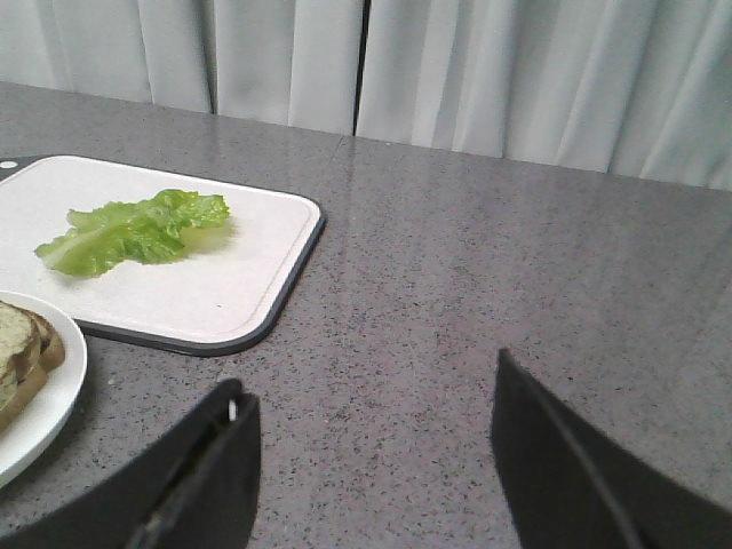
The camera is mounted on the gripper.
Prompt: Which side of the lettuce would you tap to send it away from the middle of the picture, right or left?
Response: right

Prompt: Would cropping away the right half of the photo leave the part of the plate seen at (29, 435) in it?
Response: yes

